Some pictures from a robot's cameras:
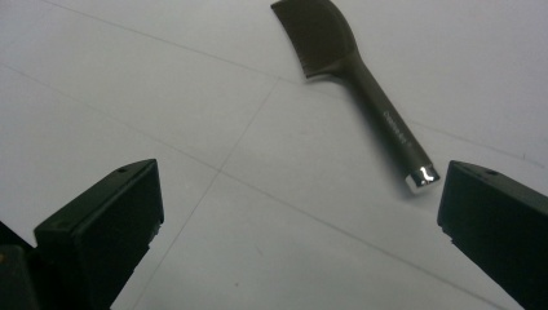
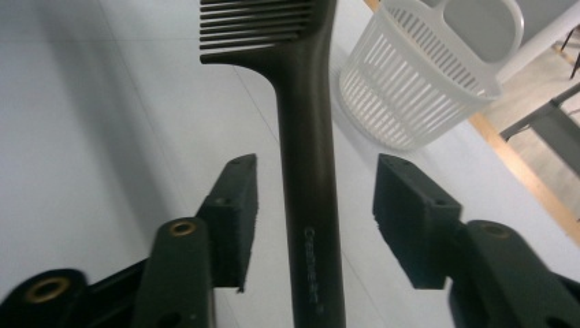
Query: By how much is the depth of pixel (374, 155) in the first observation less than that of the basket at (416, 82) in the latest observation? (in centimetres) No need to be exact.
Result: 5
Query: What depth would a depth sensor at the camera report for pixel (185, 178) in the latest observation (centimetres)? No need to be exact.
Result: 21
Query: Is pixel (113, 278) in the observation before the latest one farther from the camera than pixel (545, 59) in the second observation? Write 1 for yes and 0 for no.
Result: 0
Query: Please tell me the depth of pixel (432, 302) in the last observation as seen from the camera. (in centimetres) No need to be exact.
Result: 23
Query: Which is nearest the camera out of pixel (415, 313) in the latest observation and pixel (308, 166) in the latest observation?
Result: pixel (308, 166) in the latest observation
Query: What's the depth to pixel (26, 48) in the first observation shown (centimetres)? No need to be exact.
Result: 30
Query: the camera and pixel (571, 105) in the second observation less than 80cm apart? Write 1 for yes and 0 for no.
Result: 0
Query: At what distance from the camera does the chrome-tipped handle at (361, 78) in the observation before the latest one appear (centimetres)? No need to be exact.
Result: 21
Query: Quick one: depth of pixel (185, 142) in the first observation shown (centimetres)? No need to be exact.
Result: 22
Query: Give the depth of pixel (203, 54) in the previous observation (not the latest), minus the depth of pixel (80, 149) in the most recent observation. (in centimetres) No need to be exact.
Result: 7
